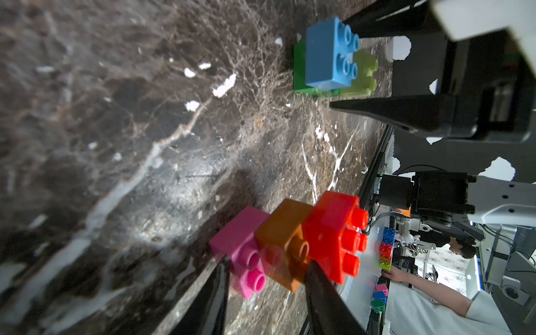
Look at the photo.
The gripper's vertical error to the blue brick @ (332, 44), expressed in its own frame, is 0.10 meters up.
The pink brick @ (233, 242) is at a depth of 0.09 meters.
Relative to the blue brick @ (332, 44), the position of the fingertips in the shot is lower.
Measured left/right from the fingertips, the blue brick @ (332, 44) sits 0.04 meters right.
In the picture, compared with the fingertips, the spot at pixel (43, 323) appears lower.
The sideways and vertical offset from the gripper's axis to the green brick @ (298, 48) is 0.03 meters right and 0.10 meters up.
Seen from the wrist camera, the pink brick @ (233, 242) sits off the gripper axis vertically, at 0.01 meters up.
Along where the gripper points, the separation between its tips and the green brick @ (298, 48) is 0.10 meters.
